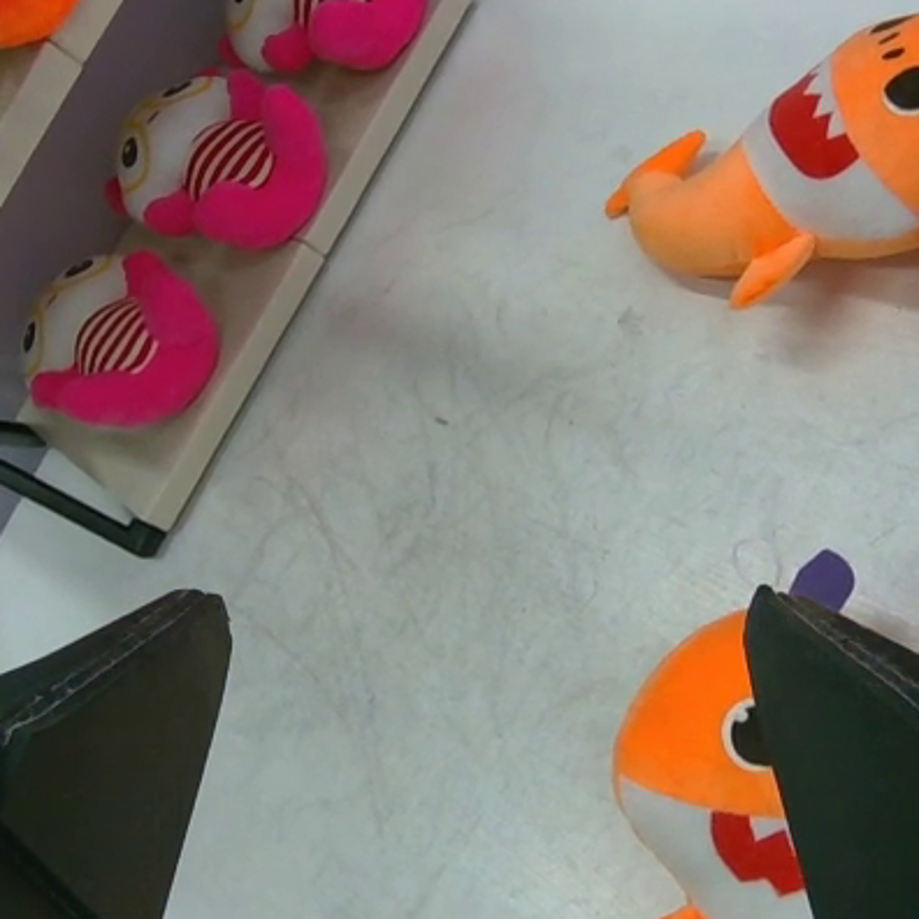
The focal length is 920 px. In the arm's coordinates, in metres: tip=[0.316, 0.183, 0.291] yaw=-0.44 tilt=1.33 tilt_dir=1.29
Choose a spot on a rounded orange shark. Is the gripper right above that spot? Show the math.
Rounded orange shark: pixel (871, 158)
Spot straight below the gripper: (854, 768)
Offset right in the image ≈ 0.060 m
Offset up in the image ≈ 0.227 m
Image right, in the arm's axes = (cos(yaw), sin(yaw)) = (cos(-0.44), sin(-0.44)) = (0.905, -0.426)
Image up, in the arm's axes = (-sin(yaw), cos(yaw)) = (0.426, 0.905)
Move = offset right · image right + offset up · image up = 0.060 · (0.905, -0.426) + 0.227 · (0.426, 0.905) = (0.151, 0.180) m
New position = tip + move = (0.316, 0.183) + (0.151, 0.180) = (0.467, 0.363) m
Length of the move = √(0.151² + 0.180²) = 0.235 m
Lined up (within 0.02 m)? 0.235 ≥ 0.02, so no
